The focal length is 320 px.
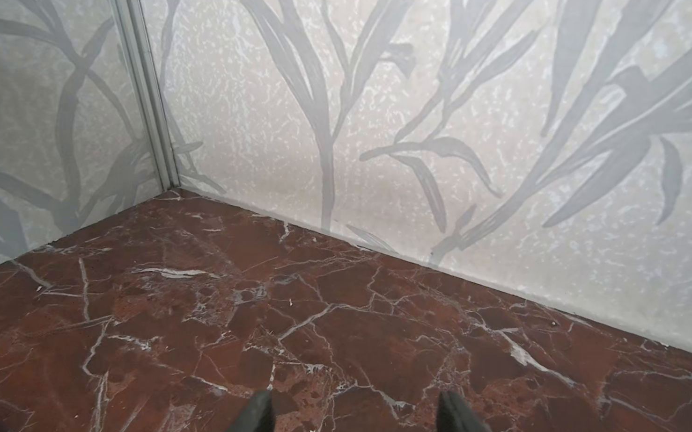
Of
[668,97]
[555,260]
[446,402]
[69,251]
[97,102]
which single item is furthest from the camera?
[97,102]

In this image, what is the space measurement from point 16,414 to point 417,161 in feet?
1.66

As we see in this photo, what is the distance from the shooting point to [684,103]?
1.065 ft

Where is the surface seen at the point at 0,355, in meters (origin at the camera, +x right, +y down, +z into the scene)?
(-0.360, 0.136, 0.330)

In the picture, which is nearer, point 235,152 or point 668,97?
point 668,97

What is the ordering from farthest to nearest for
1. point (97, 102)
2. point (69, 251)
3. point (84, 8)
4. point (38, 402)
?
point (97, 102) > point (84, 8) > point (69, 251) > point (38, 402)

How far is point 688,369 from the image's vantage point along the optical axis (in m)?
0.35

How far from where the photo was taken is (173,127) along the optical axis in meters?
0.67

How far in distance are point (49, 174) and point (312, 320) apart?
20.39 inches

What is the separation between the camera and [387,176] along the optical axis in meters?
0.50

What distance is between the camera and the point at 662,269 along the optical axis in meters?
0.39

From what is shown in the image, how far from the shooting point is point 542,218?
0.42m

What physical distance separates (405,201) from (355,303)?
0.18 meters

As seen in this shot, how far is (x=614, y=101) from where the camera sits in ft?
1.14

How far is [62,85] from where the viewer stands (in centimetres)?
53.1

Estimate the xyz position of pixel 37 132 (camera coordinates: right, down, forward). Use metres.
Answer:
(-0.494, -0.125, 0.517)

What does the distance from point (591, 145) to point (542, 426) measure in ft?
0.97

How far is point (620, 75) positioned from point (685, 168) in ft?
0.40

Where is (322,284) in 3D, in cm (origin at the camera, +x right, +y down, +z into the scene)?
(-3.3, 9.0, 44.0)

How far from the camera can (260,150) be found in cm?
59.5

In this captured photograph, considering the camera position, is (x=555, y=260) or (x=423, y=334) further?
(x=555, y=260)

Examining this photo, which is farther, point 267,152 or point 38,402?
point 267,152

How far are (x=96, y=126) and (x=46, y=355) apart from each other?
41.1cm
